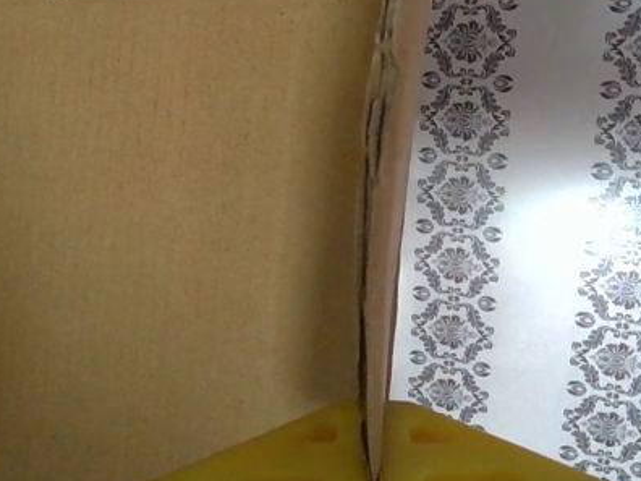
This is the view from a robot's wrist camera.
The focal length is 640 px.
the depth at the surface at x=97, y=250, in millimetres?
153

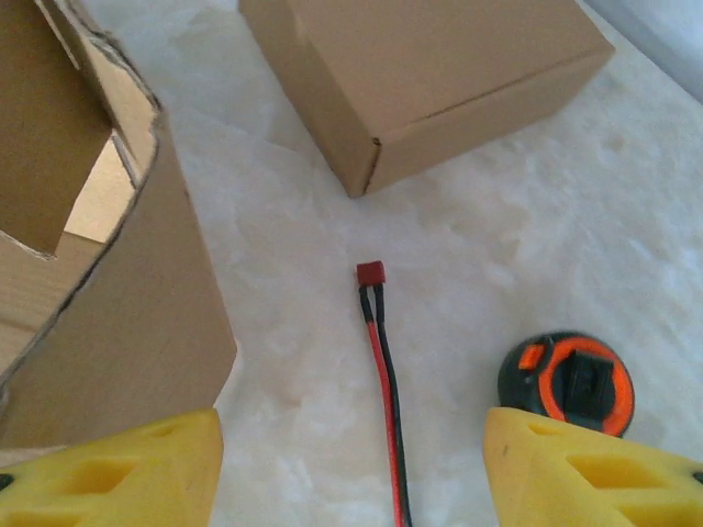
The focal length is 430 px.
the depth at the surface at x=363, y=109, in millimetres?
199

